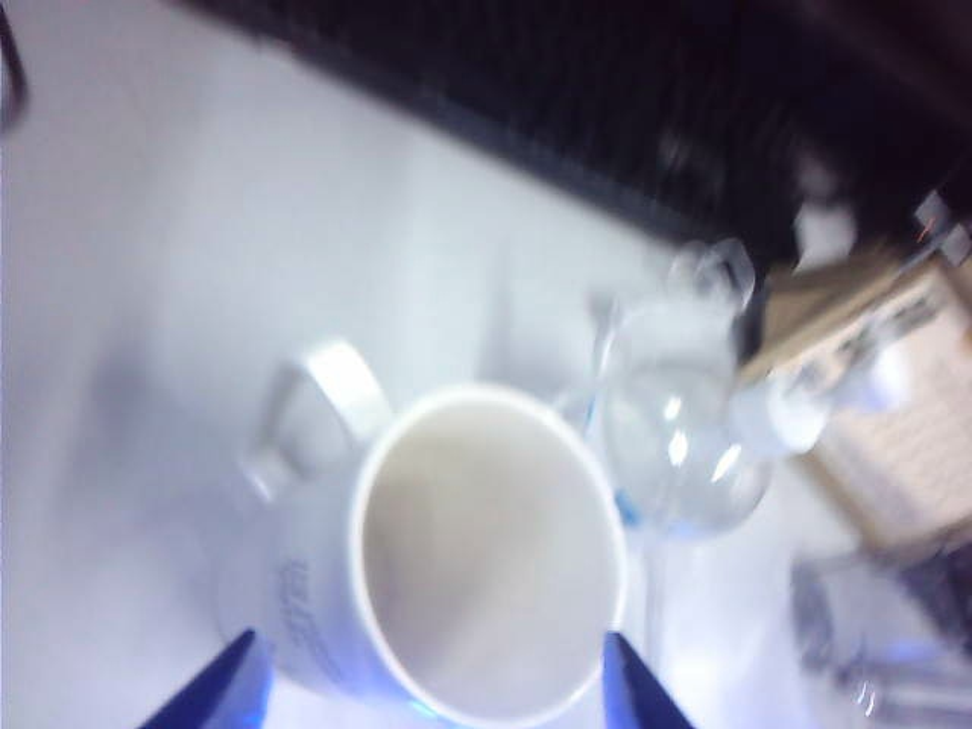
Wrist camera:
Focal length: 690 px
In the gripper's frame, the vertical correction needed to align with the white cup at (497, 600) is 8.1 centimetres down.
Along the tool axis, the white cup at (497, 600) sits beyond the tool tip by 8.1 centimetres.
